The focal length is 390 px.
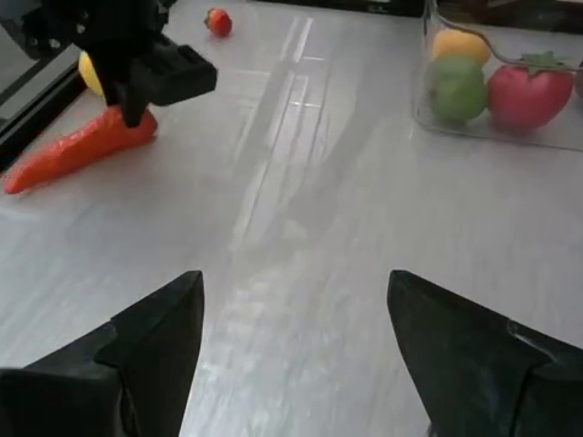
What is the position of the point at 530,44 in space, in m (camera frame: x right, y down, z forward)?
(0.322, -0.236, 0.558)

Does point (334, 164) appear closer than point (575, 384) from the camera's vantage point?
No

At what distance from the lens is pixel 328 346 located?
26.3 cm

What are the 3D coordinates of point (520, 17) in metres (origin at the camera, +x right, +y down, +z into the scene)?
(0.323, -0.285, 0.583)

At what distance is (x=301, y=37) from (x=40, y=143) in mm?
362

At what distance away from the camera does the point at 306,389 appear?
24.4cm

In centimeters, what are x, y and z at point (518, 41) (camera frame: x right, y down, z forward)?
(30.9, -24.2, 56.2)

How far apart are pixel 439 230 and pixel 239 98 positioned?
10.11 inches

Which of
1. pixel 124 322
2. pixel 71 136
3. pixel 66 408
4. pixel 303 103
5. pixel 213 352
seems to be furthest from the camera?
pixel 303 103

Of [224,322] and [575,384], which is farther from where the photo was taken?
[224,322]

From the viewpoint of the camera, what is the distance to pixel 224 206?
33.7cm

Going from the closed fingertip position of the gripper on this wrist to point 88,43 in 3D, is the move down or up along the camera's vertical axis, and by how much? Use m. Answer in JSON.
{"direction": "up", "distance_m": 0.140}

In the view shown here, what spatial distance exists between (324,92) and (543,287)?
290mm

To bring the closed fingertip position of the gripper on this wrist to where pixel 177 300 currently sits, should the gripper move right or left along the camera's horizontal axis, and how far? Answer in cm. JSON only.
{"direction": "left", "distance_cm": 2.6}

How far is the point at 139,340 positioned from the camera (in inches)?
2.53

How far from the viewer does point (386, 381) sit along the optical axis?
0.823 feet

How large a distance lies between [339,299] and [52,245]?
0.230 metres

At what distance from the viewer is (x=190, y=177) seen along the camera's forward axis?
0.358 meters

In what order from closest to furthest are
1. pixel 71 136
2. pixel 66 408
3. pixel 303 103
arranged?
pixel 66 408
pixel 71 136
pixel 303 103

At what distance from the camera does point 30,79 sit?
78.22 inches

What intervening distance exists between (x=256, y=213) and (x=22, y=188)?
21.4 cm

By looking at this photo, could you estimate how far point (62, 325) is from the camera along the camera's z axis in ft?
0.851

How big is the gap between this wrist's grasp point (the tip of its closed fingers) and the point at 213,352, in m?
0.169

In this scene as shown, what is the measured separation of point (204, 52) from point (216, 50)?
17mm

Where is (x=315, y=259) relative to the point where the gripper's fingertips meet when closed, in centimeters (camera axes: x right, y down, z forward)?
(1.6, 1.1, 19.8)

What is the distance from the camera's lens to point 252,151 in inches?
15.23

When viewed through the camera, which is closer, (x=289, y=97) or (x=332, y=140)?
(x=332, y=140)
